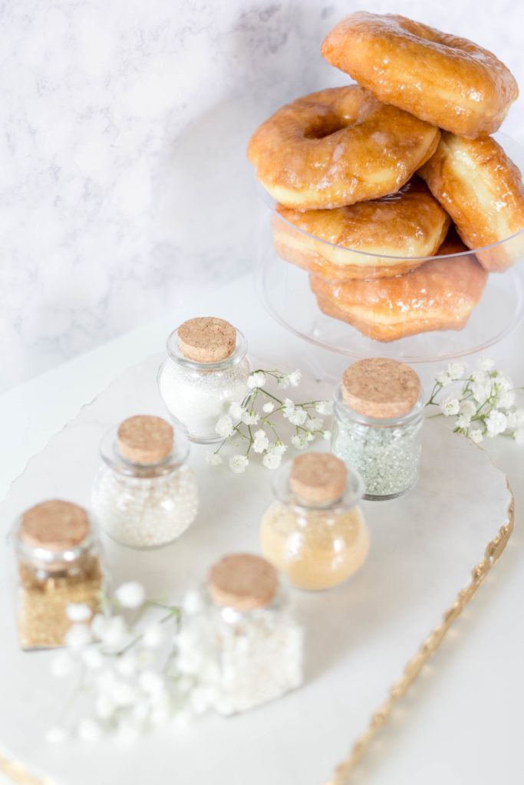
Input: which of the jar with white pearl sprinkles at pixel <239, 636> and the cork stopper at pixel <380, 388> does the camera see from farther away
Output: the cork stopper
Input: Judge whether the glazed donut at pixel <423, 70> lies more than 30 centimetres away from the camera. Answer yes or no.
Output: yes
Input: Estimate the distance that separates the baby's breath flower sprig at pixel <123, 668> and the cork stopper at pixel <380, 388>. No need to be exact. Spell it out.
Output: sixteen centimetres
Input: Which object has the greater depth, the baby's breath flower sprig at pixel <123, 668> or the point at <443, 481>?
Output: the point at <443, 481>
